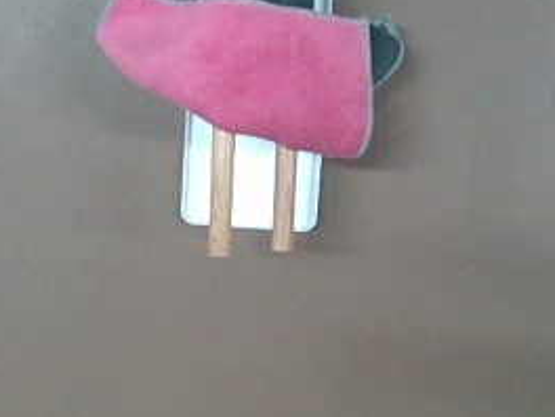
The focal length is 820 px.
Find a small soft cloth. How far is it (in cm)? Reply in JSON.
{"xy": [282, 74], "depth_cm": 50.2}
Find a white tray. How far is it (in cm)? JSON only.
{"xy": [253, 182], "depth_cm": 63.5}
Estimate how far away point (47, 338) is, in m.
0.66
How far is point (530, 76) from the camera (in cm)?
62.6
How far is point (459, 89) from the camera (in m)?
0.63
